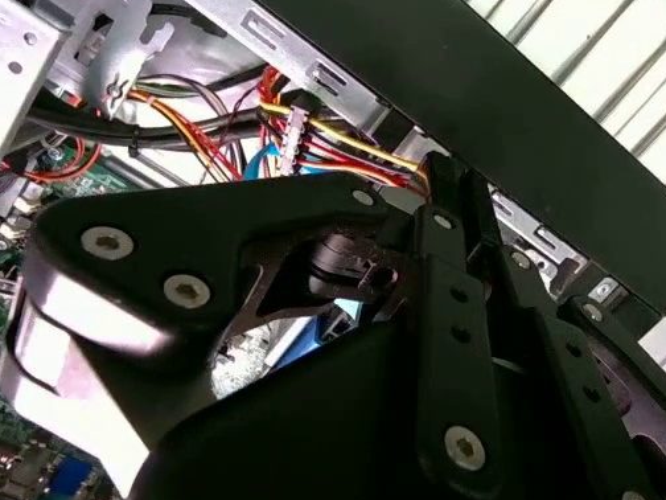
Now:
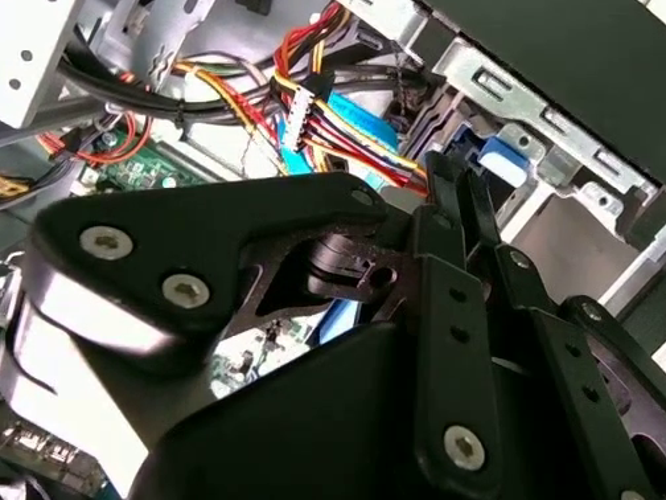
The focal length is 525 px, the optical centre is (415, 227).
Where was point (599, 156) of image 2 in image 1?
[538, 233]
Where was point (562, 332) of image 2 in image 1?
on the gripper
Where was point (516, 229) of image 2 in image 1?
hidden
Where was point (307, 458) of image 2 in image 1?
on the gripper
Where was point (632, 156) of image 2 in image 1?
[565, 235]
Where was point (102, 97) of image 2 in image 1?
[54, 128]
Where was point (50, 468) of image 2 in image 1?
out of view
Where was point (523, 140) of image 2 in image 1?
hidden
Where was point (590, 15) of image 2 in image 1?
[535, 116]
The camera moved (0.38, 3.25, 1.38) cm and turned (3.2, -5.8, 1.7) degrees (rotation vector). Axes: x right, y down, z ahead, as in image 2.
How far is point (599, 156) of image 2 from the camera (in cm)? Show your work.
In image 1: (538, 233)
Lens distortion: small
With the camera's turn undone = (538, 233) rotated by (-3.2, 5.8, -1.7) degrees = (597, 258)
Disparity in y = 258 - 156 = 102 px
Pixels from centre = 258 - 227 = 31 px
Depth = (focal length * move down - pixels from centre * move ahead) / disparity = (525 * 3.25 - 31 * 1.38) / 102 = (1706.25 - 42.78) / 102 = 1663.47 / 102 = 16.3 cm
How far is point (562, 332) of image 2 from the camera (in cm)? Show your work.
In image 1: it moves with the camera, so can't triangulate
Estimated depth: about 10.0 cm
